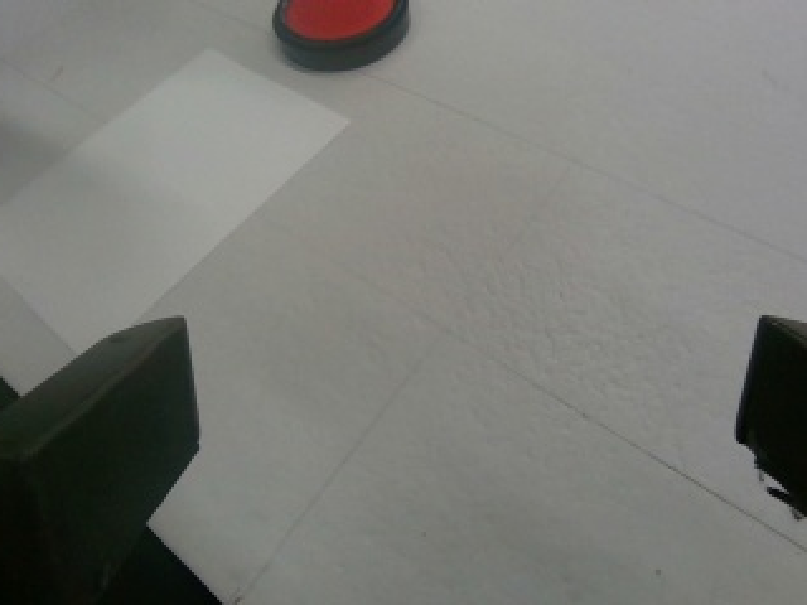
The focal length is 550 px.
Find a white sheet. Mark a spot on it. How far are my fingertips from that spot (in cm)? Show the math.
Where the fingertips would meet: pixel (458, 333), depth ≈ 11.2 cm
White sheet: pixel (152, 190), depth ≈ 24.2 cm
Ahead = object depth - fingertip depth = 24.2 - 11.2 = 13.0 cm
Right of the fingertips ≈ -12.5 cm
Down from the fingertips ≈ -5.6 cm
Distance = √(ahead² + right² + down²) = √(13.0² + (-12.5)² + (-5.6)²) = 18.9 cm
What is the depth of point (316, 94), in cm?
26.1
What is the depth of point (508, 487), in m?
0.17
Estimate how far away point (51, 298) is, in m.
0.22
